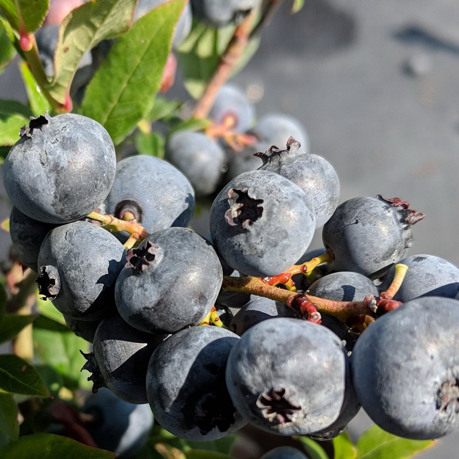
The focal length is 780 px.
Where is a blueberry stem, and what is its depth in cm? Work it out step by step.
Location: (299, 298)
Edge pixels: (223, 282), (373, 311)
Size in pixels = √((373 − 223)² + (311 − 282)²) = 153 px
Physical size ≈ 2.2 cm
Depth = focal length × physical size ÷ size in pixels = 780 × 2.2 ÷ 153 = 11.2 cm
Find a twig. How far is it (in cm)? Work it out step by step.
Location: (225, 66)
Edge pixels: (197, 118), (253, 12)
Size in pixels = √((253 − 197)² + (118 − 12)²) = 120 px
Physical size ≈ 2.8 cm
Depth = focal length × physical size ÷ size in pixels = 780 × 2.8 ÷ 120 = 18.2 cm
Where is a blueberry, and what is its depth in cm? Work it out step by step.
Location: (287, 376)
Edge pixels: (229, 356), (344, 396)
Size in pixels = √((344 − 229)² + (396 − 356)²) = 122 px
Physical size ≈ 1.6 cm
Depth = focal length × physical size ÷ size in pixels = 780 × 1.6 ÷ 122 = 10.2 cm
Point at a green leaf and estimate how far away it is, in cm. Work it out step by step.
Location: (202, 55)
Edge pixels: (187, 91), (213, 27)
Size in pixels = √((213 − 187)² + (91 − 27)²) = 69 px
Physical size ≈ 1.7 cm
Depth = focal length × physical size ÷ size in pixels = 780 × 1.7 ÷ 69 = 19.2 cm
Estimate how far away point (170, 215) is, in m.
0.124
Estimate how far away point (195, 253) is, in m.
0.110
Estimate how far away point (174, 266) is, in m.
0.109
